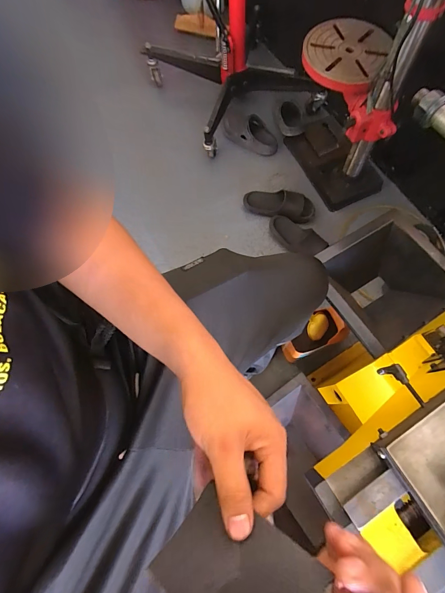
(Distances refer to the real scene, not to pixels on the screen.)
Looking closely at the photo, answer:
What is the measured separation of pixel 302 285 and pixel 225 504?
31.2 cm

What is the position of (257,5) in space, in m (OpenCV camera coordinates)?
(0.159, -1.209, 1.260)

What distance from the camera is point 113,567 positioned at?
0.354 meters

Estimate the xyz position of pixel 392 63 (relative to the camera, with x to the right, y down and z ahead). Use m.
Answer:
(0.423, -0.573, 0.711)

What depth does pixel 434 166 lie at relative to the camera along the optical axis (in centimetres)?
99.3

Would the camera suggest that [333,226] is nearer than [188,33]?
Yes

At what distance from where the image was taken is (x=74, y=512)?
334 mm

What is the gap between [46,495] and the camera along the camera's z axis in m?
0.261

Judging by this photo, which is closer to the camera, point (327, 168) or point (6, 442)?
point (6, 442)

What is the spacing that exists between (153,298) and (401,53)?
0.854 metres

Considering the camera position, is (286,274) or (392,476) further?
(286,274)

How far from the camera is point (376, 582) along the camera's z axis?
169mm

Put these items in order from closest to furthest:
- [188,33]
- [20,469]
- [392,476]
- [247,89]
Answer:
[20,469] → [392,476] → [247,89] → [188,33]

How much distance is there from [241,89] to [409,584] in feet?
4.854

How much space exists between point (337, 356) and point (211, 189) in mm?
815

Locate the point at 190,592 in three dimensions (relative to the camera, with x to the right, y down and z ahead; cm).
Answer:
(-1.8, 18.7, 19.3)

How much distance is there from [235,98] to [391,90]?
0.699 m

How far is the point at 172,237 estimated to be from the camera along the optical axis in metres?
1.295

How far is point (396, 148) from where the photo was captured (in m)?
1.026

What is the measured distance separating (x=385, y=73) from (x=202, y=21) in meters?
1.068

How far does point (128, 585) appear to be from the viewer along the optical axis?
0.353m

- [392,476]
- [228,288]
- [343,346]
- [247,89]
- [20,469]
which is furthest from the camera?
[247,89]

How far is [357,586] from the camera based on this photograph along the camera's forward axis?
6.59 inches
